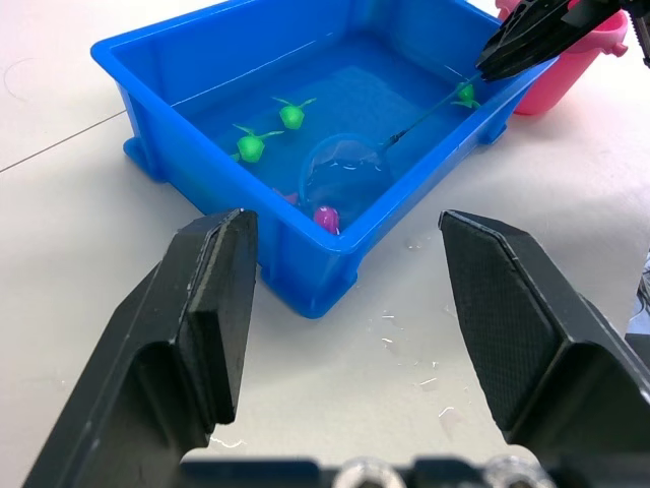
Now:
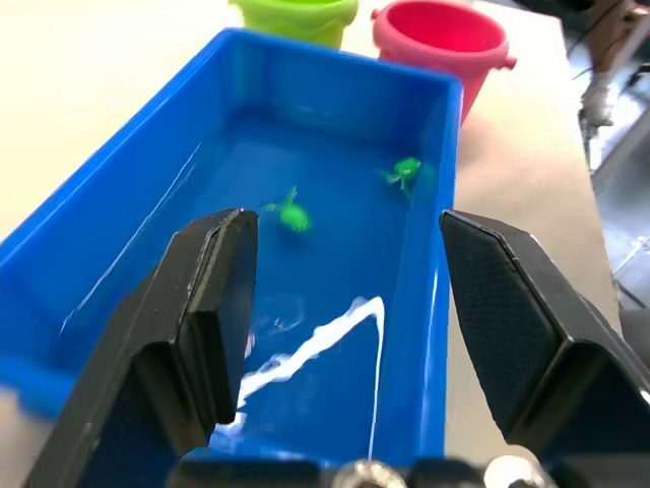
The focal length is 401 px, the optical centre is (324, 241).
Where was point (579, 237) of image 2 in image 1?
[629, 230]
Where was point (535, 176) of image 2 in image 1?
[609, 169]
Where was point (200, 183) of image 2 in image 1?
[307, 81]
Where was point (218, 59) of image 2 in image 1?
out of view
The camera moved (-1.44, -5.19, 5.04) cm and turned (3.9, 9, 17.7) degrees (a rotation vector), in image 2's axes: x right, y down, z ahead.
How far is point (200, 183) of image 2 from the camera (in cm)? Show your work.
Match in image 1: (307, 81)
Lens distortion: small
With the camera's turn undone = (307, 81) rotated by (-3.9, -9, -17.7) degrees = (201, 130)
Disparity in y = 130 - 183 = -53 px
Pixels from centre = 130 - 241 = -111 px
Depth = (focal length * move down - pixels from centre * move ahead) / disparity = (401 * (-5.19) - (-111) * 5.04) / (-53) = (-2081.19 - (-559.44)) / (-53) = -1521.75 / (-53) = 28.7 cm
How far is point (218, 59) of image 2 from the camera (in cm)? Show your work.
Match in image 1: out of view, so can't triangulate
Depth ≈ 29.1 cm
